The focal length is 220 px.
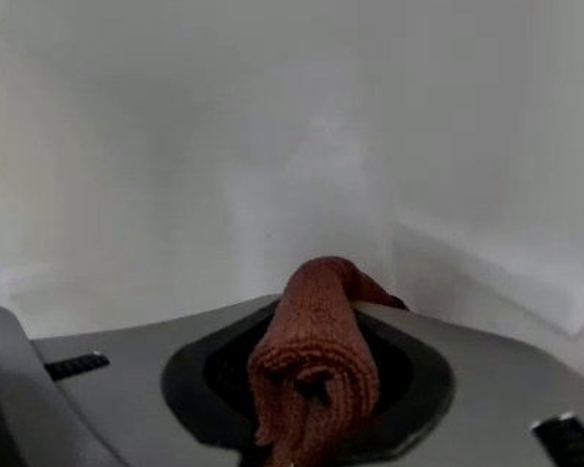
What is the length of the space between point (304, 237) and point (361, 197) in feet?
0.175

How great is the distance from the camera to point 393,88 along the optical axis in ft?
0.432

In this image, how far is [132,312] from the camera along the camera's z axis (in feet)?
0.535

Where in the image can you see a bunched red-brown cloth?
(313, 369)

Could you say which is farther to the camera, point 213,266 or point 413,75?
point 213,266

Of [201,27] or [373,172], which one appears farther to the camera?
[373,172]

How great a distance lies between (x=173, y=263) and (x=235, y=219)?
6.9 cm

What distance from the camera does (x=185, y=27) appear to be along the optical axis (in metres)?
0.091

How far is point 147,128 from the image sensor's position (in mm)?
161

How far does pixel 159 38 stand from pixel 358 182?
17.0 cm

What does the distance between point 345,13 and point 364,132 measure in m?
0.087

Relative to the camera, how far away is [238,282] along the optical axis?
193 mm

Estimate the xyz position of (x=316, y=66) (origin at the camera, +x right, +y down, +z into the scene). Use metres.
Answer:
(0.017, -0.124, 0.135)

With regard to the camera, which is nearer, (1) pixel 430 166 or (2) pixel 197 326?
(2) pixel 197 326

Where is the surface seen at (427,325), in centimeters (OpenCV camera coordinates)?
(4.9, 3.7, 7.5)

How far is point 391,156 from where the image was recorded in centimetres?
14.7

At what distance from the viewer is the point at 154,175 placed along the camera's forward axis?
17.4cm

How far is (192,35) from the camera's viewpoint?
0.099m
